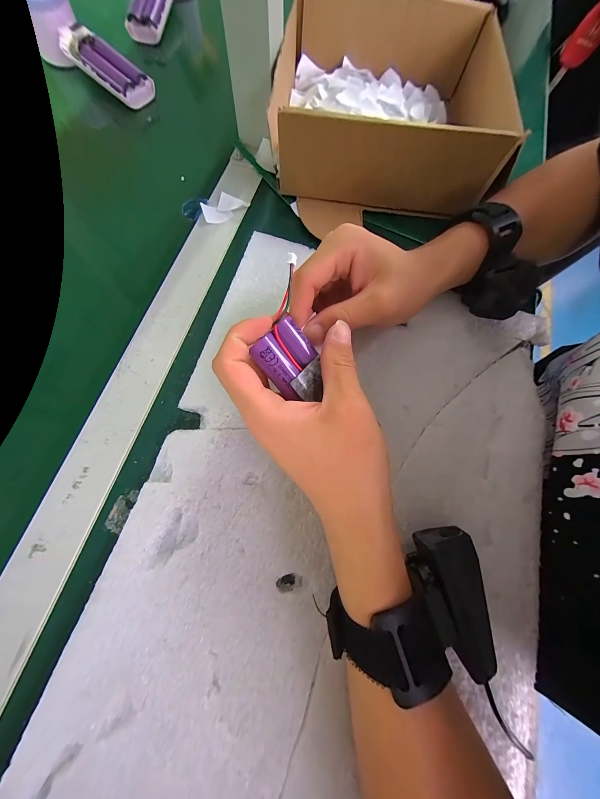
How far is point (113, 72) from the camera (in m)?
0.293
